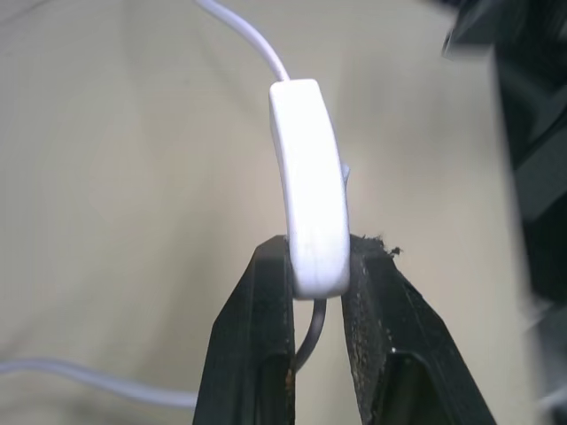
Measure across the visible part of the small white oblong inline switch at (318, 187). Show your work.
Actual span ≈ 1.5 cm
Endpoints: (283, 192), (344, 184)
Span in the image = √((344 − 283)² + (192 − 184)²) = 62 px
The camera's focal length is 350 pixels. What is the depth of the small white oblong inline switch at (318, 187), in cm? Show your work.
Depth = focal length × actual span / span in the image = 350 × 1.5 / 62 = 8.5 cm
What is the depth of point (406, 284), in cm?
7.1
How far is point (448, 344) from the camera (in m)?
0.064
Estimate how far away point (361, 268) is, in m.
0.073
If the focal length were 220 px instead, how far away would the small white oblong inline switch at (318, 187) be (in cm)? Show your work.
Depth = focal length × actual span / span in the image = 220 × 1.5 / 62 = 5.3 cm
